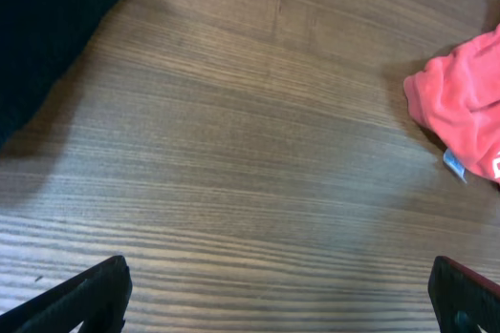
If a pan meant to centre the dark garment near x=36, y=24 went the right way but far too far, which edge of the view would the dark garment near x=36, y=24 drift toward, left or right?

right

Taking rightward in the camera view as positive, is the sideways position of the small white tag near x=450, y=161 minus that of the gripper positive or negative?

positive

